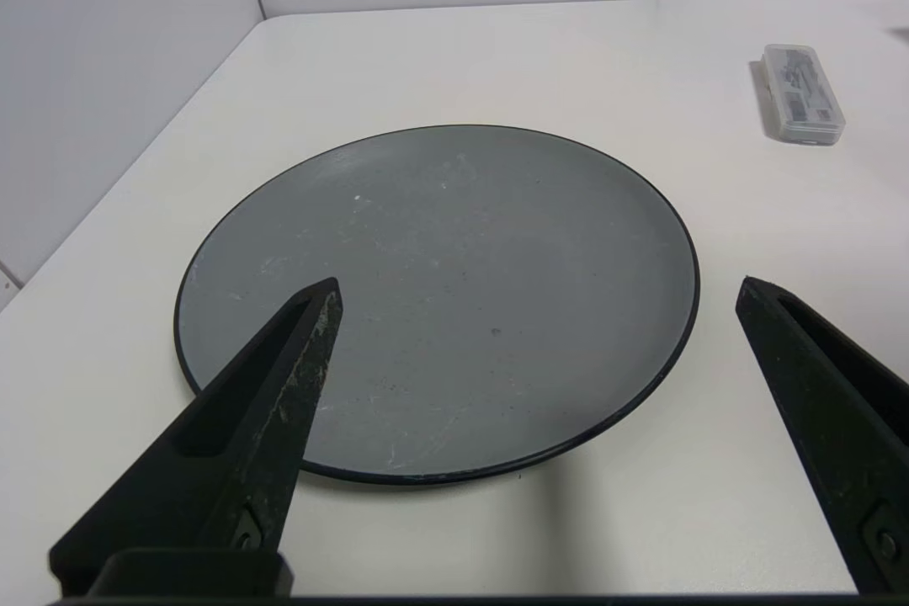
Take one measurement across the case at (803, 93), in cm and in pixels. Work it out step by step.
Actual size: about 4.1 cm
Endpoints: (771, 101), (829, 88)
Size in pixels = sqrt((829 - 771)^2 + (101 - 88)^2) = 59 px
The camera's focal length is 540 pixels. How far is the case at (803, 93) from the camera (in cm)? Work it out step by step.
Distance = focal length * actual size / size in pixels = 540 * 4.1 / 59 = 37.5 cm
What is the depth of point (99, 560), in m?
0.059
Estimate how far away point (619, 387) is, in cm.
19.6
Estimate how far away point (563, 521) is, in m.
0.179
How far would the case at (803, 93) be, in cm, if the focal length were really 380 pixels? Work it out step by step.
Distance = focal length * actual size / size in pixels = 380 * 4.1 / 59 = 26.4 cm
